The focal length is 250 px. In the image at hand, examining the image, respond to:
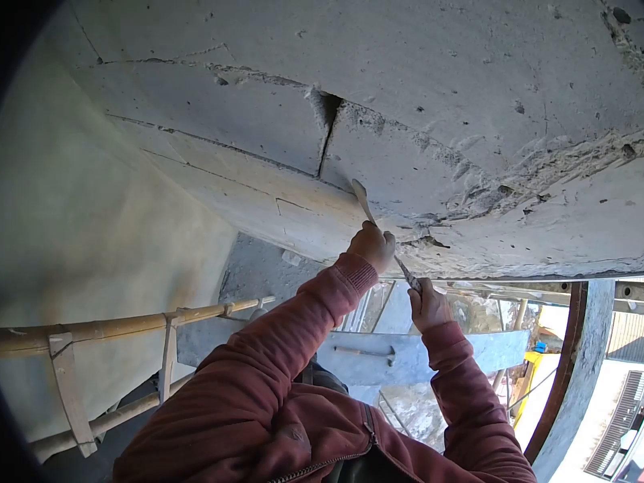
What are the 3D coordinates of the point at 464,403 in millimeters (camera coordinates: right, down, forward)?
(214, 254, 276)

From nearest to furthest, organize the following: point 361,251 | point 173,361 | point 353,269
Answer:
point 353,269
point 361,251
point 173,361

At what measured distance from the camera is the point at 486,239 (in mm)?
335

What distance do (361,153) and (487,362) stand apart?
1.805 m

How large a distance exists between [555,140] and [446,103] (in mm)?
98

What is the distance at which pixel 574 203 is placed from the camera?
0.149m

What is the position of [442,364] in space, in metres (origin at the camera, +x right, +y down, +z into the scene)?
(0.197, 0.208, 0.343)

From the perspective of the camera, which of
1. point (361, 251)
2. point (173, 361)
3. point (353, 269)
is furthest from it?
point (173, 361)

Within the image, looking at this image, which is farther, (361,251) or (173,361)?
(173,361)

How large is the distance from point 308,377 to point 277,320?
0.319 meters

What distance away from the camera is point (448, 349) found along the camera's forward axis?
1.130 ft

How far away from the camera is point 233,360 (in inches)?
9.58

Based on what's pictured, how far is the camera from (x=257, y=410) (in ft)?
0.593

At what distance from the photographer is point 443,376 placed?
334 mm

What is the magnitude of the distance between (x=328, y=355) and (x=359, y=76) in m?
1.207

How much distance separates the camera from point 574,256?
0.720 feet

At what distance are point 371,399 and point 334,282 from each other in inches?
85.65

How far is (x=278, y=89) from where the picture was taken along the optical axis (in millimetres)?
213

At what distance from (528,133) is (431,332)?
0.349 meters

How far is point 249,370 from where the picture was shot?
0.231 metres

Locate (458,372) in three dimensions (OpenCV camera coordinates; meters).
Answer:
(0.218, 0.215, 0.317)
